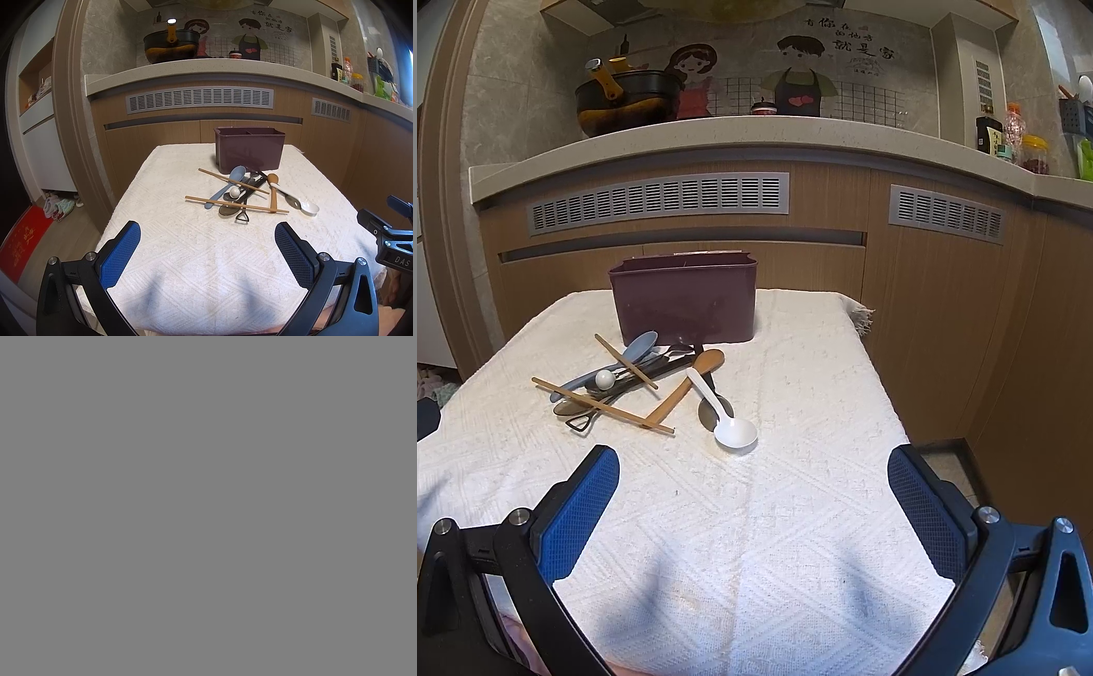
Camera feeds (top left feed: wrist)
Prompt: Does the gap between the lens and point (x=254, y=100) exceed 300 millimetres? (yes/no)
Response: Yes.

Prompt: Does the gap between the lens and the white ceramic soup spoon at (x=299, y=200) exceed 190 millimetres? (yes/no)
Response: Yes.

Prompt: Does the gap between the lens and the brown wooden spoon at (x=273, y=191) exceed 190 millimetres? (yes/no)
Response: Yes.

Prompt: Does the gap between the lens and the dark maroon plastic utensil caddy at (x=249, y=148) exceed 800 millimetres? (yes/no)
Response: No.

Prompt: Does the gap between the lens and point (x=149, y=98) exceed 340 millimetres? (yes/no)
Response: Yes.

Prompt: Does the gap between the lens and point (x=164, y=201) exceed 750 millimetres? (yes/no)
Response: No.

